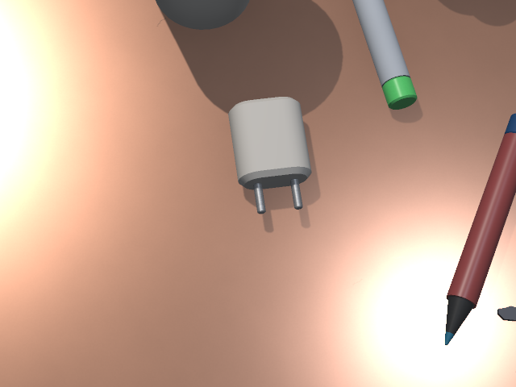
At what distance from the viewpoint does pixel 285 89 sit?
660 mm

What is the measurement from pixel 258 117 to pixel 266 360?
0.123 metres

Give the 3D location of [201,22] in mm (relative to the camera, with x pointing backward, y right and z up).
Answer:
(-660, -30, 91)

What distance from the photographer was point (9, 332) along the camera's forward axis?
23.91 inches

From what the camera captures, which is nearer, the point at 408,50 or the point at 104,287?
the point at 104,287

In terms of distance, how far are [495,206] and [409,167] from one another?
51 mm

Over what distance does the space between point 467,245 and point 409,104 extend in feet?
0.277

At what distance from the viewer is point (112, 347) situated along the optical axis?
0.607m

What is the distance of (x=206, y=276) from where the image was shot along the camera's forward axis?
62.2 centimetres

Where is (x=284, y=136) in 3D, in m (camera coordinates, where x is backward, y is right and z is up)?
(-0.626, 0.013, 0.029)

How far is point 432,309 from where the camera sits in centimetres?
62.1

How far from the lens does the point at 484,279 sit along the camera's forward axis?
61.6 centimetres

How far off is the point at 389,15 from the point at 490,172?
0.103m

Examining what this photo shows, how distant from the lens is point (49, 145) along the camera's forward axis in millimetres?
643

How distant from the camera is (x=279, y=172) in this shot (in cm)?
62.0

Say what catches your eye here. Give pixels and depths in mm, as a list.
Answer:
- charger [270, 147]: 623 mm
